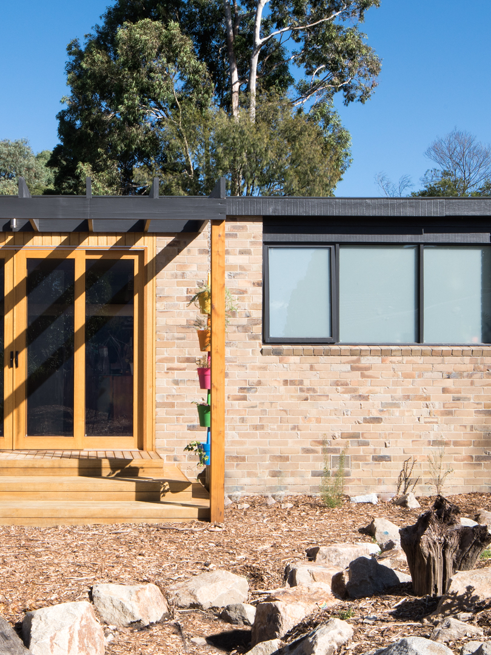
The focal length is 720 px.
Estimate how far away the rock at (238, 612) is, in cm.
418.0
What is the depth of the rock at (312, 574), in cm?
455.5
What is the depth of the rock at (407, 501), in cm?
739.1
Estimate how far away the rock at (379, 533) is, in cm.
590.8
